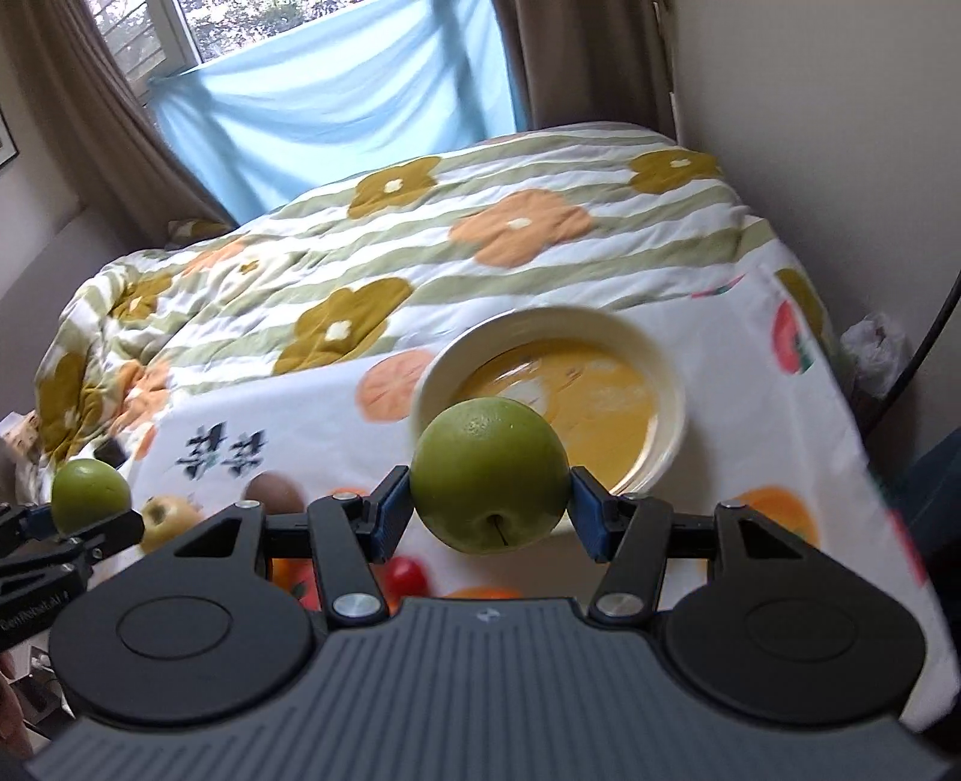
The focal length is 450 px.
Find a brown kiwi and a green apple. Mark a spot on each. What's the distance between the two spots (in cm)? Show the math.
Brown kiwi: at (273, 490), depth: about 31.9 cm
Green apple: at (489, 469), depth: about 12.1 cm
Difference across the image: about 18.3 cm
Depth difference = 31.9 - 12.1 = 19.8 cm
Distance = sqrt(difference across the image^2 + depth difference^2) = sqrt(18.3^2 + 19.8^2) = 27.0 cm
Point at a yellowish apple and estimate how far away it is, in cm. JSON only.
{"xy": [165, 517], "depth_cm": 29.3}
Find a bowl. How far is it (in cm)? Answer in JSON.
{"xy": [673, 385], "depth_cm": 30.2}
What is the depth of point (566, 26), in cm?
105.2
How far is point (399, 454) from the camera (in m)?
0.356
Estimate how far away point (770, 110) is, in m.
0.738
